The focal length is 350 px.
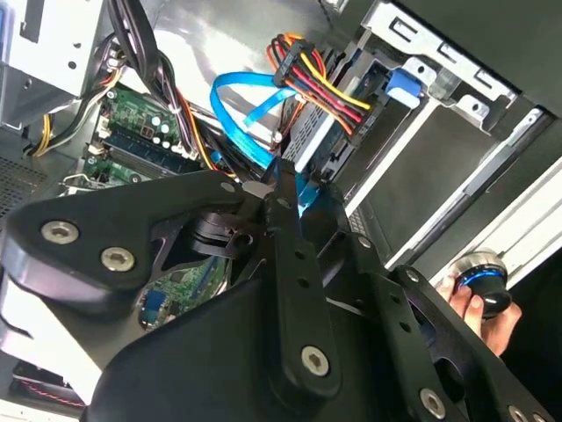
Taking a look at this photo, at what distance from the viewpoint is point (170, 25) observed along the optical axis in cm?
29.1

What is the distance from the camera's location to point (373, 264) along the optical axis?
0.370ft

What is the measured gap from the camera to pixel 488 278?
1.348ft

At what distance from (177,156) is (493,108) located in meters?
0.255

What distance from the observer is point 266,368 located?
65mm

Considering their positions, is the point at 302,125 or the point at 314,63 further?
the point at 302,125

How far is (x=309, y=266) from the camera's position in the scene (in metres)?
0.088

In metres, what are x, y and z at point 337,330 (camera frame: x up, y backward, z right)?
(-0.029, -0.083, 0.014)

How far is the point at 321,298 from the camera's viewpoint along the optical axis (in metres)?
0.079

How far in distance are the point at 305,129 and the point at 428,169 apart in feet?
0.320

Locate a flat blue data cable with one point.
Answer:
(233,119)

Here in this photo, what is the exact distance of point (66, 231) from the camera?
0.067 m

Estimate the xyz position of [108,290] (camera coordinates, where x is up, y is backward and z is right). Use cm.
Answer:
(-1.4, -6.1, -3.0)

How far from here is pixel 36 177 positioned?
305 millimetres

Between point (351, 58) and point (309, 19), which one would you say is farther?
point (309, 19)

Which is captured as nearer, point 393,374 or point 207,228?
point 393,374

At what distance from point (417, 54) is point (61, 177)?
317 millimetres

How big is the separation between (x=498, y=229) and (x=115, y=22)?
437 mm
